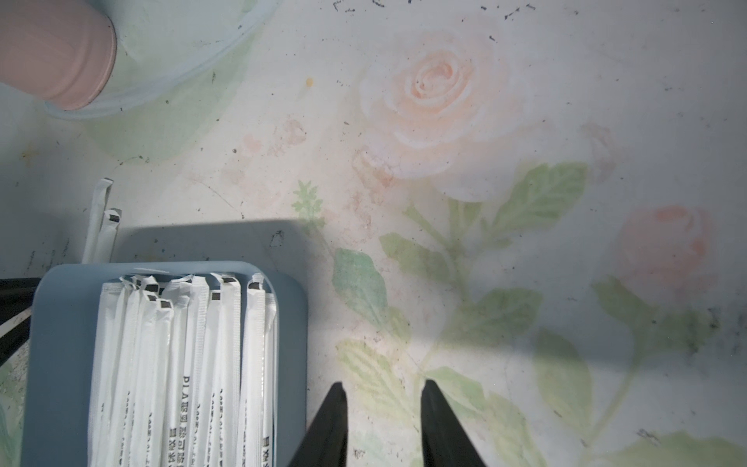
> Looking at this photo, what's the depth of the pink cup? Answer in cm.
I'd say 20.9 cm.
> left or right for the pink cup
Going by the photo, left.
> Measure how far the pink cup sits above or below the gripper's centerline in the wrist view. Answer in cm.
Offset is 12.8 cm up.
